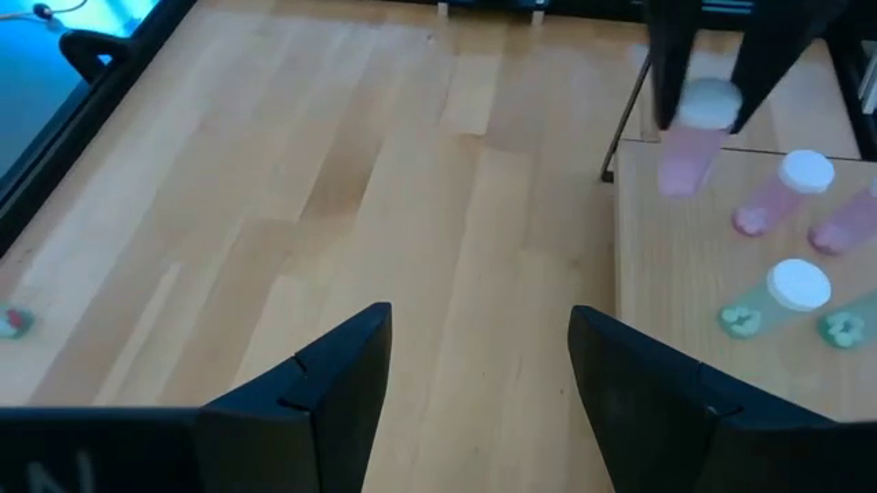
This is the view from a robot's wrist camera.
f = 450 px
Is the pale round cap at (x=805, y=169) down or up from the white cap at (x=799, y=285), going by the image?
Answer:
Up.
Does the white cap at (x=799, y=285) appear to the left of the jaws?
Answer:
No.
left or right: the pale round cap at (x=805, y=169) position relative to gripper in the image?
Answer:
Right.
